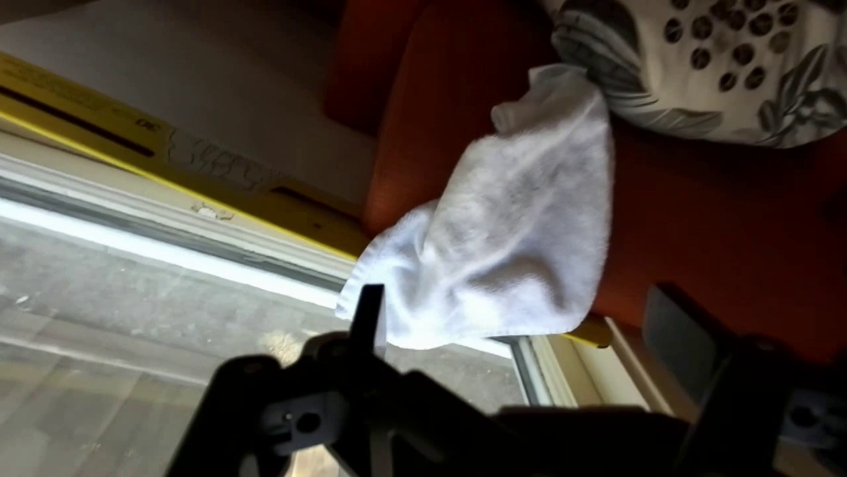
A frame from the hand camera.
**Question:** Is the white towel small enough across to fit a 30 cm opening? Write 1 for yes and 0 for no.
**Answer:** 1

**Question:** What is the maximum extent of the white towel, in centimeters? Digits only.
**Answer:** 25.1

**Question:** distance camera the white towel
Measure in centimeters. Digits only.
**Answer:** 39.7

